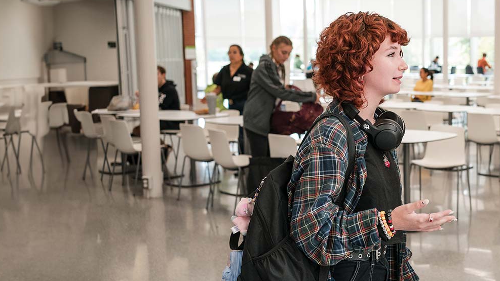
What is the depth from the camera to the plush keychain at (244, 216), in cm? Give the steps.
Opposite edges: (248, 197), (238, 232)
Real size across the line of sight ~ 9.2 cm
Apparent size = sqrt((248 - 238)**2 + (232 - 197)**2) = 36 px
Focal length ~ 700 px
Depth = focal length * real size / apparent size = 700 * 9.2 / 36 = 178.9 cm
